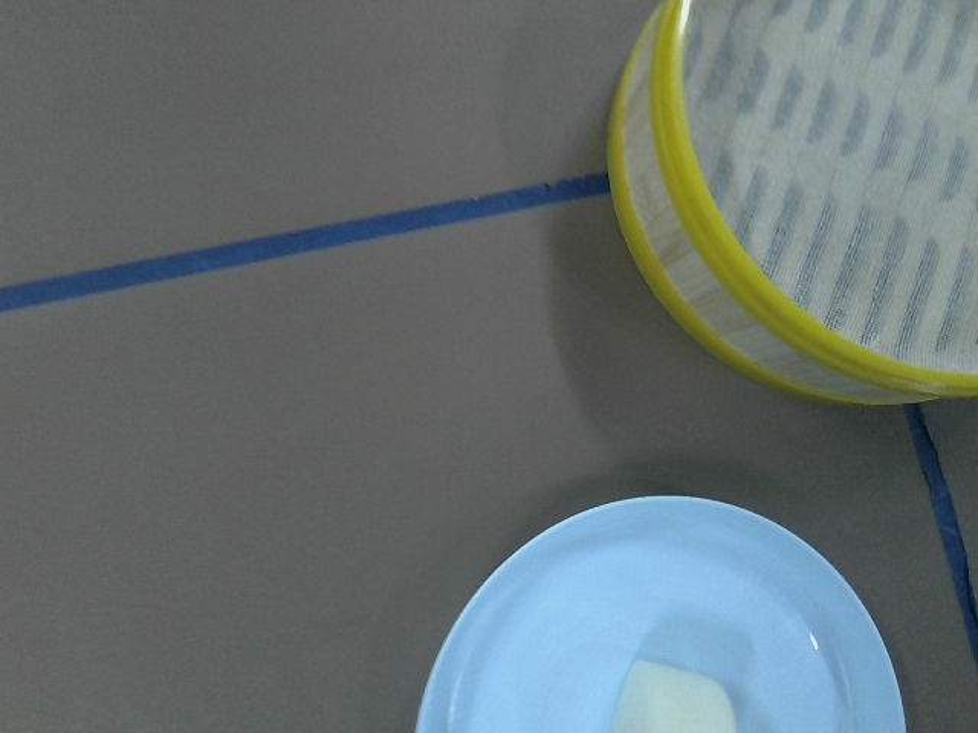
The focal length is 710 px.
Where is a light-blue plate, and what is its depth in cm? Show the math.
Location: (691, 584)
Opposite edges: (462, 614), (867, 614)
Apparent size = 867 - 462 = 405 px
Physical size ~ 15.5 cm
Distance = focal length * physical size / apparent size = 710 * 15.5 / 405 = 27.2 cm
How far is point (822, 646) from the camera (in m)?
0.281
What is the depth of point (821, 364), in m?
0.246
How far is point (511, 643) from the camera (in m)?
0.273
